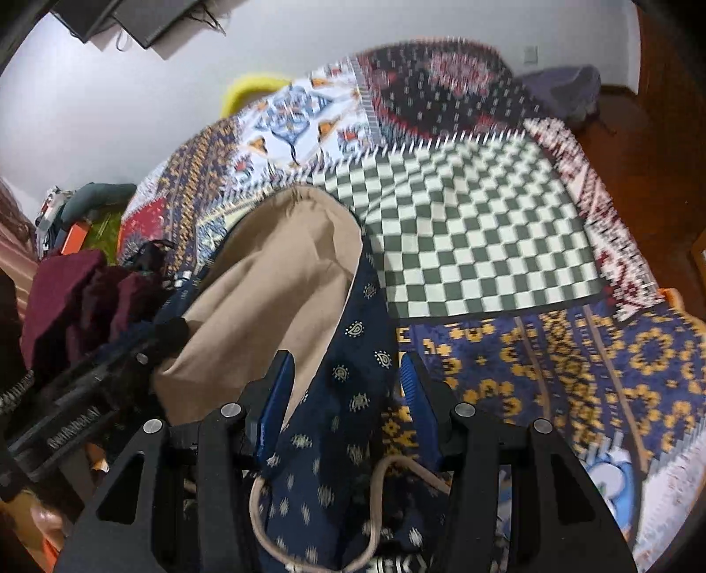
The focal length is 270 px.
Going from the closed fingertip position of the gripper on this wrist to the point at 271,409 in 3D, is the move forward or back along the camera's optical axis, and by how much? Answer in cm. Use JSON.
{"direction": "back", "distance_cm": 4.9}

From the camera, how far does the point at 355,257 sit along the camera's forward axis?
7.01 inches

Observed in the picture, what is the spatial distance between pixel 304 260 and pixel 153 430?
0.13 metres

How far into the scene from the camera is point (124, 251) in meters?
0.37

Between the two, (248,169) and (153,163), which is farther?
(153,163)

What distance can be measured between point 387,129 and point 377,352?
249mm

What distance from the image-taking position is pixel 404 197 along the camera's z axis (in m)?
0.23

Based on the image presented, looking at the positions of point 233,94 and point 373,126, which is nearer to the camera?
point 373,126

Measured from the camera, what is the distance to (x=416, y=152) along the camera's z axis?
0.26 m

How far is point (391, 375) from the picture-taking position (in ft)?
0.51

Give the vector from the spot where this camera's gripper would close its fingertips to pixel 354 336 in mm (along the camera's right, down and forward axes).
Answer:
(5, -10, 27)

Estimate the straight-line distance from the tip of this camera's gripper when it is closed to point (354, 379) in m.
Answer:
0.02

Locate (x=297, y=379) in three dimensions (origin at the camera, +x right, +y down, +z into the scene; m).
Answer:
(-0.028, 0.052, 0.155)

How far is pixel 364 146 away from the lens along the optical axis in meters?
0.27

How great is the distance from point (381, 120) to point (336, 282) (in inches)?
8.79

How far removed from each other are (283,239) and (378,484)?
17.1 centimetres

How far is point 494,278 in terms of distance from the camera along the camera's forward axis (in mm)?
192

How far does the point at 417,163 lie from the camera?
0.25 m

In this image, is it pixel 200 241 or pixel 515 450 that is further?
pixel 200 241

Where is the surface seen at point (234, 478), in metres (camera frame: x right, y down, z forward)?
(-0.027, 0.045, 0.050)

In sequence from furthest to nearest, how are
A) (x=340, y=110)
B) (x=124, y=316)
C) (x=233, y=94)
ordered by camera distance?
(x=233, y=94) → (x=340, y=110) → (x=124, y=316)

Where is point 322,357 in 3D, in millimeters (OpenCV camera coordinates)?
(-13, 38, 155)

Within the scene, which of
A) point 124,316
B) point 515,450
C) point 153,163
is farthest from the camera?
point 153,163

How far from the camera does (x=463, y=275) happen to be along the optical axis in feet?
0.65

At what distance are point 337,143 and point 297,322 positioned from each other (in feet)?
0.75

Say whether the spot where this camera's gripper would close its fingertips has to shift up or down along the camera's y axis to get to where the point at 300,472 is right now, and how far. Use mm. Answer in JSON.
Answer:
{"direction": "down", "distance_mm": 65}

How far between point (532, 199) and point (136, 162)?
1581mm
